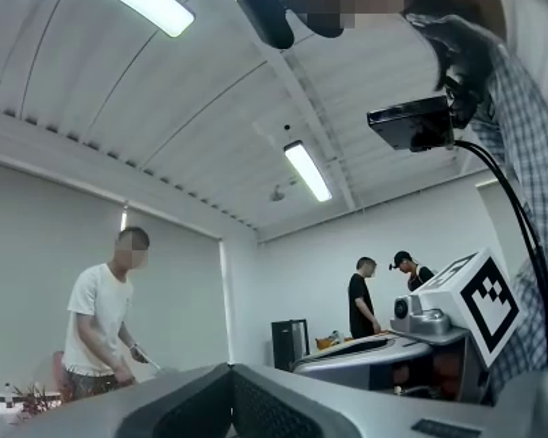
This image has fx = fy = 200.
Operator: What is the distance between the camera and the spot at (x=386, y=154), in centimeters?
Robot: About 274.8 cm.
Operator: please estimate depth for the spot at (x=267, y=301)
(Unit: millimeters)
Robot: About 3750 mm from the camera.
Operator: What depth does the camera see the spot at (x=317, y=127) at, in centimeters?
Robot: The depth is 206.5 cm.
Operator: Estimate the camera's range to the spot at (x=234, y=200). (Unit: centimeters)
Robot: Its depth is about 326.2 cm.
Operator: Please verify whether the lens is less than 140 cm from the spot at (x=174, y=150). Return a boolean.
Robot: false
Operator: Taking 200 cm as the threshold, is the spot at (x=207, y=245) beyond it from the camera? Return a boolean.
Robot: true
